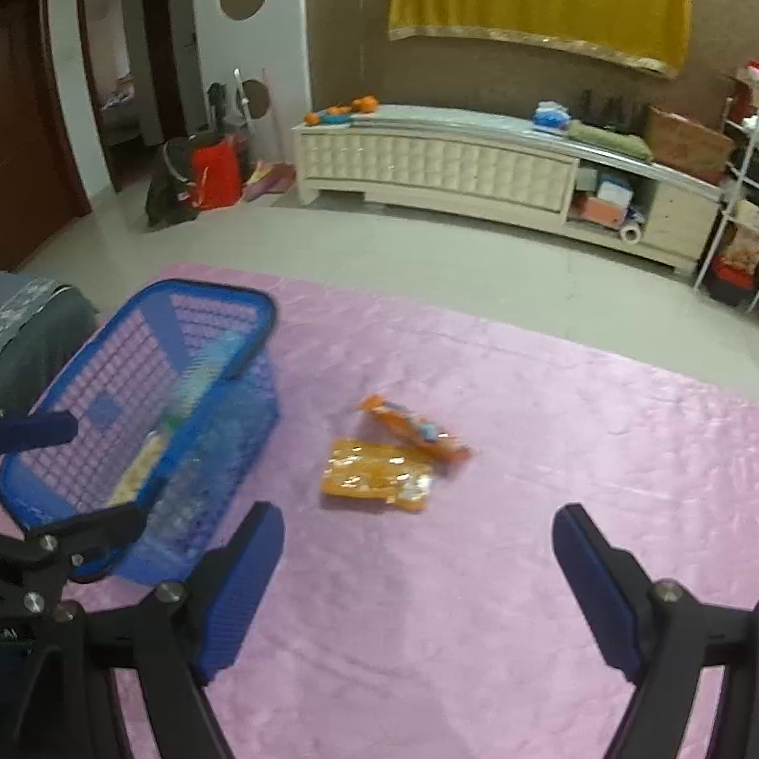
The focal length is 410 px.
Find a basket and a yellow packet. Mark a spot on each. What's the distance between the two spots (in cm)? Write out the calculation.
Basket: pixel (120, 379), depth ≈ 32.0 cm
Yellow packet: pixel (394, 475), depth ≈ 34.7 cm
Gap across the image ≈ 28.1 cm
Depth gap = 34.7 − 32.0 = 2.7 cm
Straight-line distance = √(gap across the image² + depth gap²) = √(28.1² + 2.7²) = 28.2 cm
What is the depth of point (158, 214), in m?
1.53
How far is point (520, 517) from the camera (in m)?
0.33
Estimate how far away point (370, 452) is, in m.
0.36
